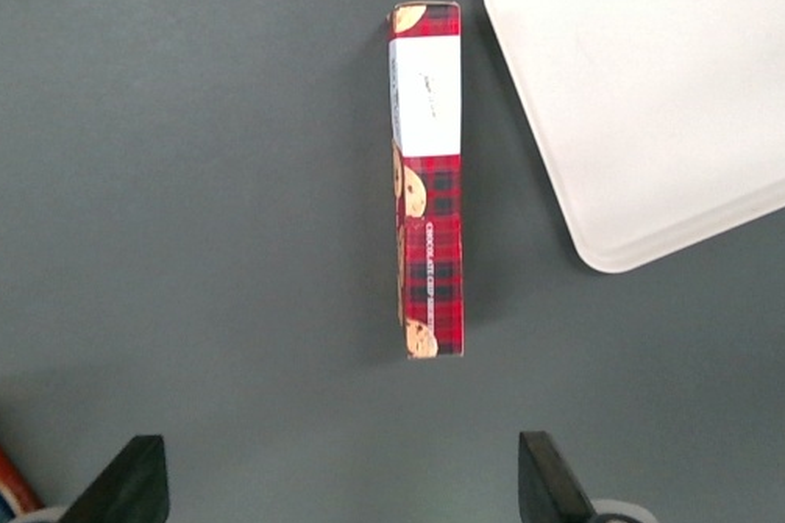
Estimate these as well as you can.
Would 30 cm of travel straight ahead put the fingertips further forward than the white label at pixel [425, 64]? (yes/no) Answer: yes
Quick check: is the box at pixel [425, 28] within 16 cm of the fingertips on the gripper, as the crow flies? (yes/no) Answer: no
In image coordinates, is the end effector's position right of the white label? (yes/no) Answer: no
